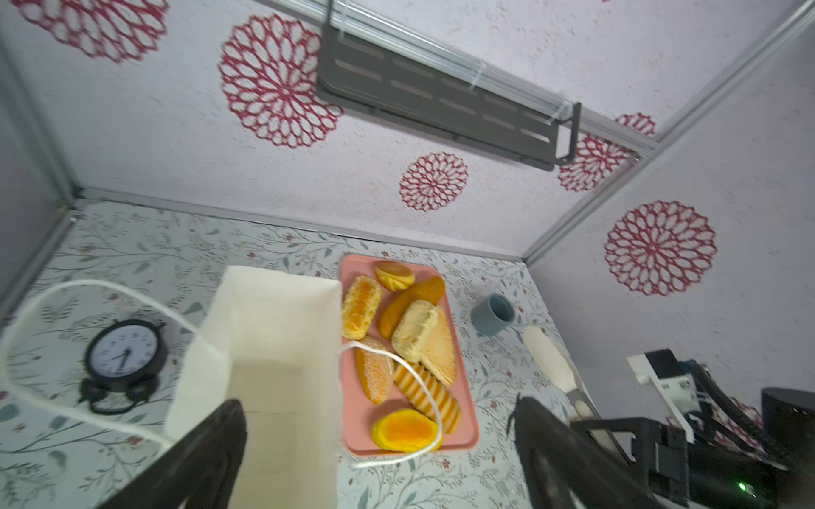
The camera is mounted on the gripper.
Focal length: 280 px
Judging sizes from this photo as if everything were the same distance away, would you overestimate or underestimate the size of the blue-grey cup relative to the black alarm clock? Underestimate
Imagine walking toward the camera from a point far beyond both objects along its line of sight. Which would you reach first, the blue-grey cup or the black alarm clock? The blue-grey cup
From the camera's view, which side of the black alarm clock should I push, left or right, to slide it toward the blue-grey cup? Left
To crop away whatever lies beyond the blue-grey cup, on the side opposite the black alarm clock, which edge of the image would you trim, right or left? Right
